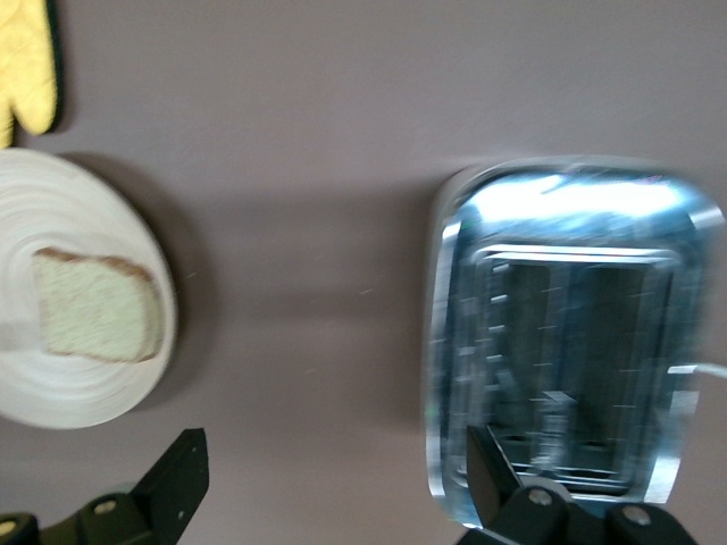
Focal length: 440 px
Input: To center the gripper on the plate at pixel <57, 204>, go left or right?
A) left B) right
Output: A
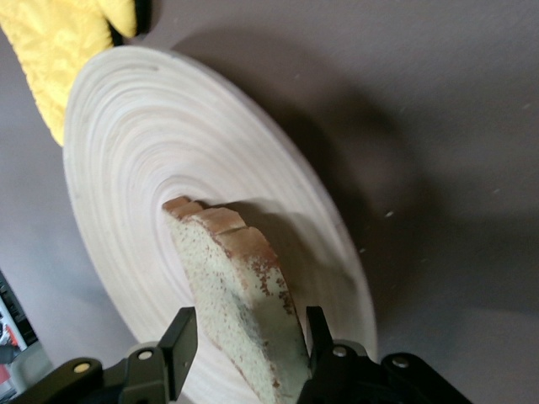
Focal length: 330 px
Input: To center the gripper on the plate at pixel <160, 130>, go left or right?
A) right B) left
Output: B
